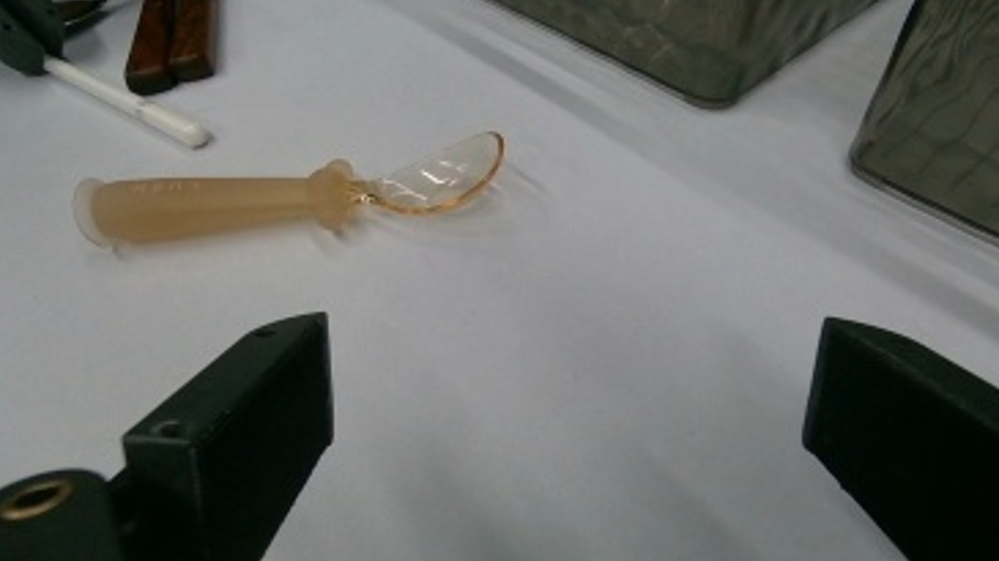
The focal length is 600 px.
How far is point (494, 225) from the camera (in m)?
0.18
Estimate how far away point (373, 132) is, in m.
0.21
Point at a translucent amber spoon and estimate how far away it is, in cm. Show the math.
Pixel: (168, 209)
Edge pixels: (79, 221), (494, 171)
Span in pixels = sqrt((494 - 79)^2 + (221 - 171)^2) = 418 px
True span: about 12.7 cm
Distance = focal length * true span / span in pixels = 600 * 12.7 / 418 = 18.2 cm
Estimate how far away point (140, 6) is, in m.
0.27
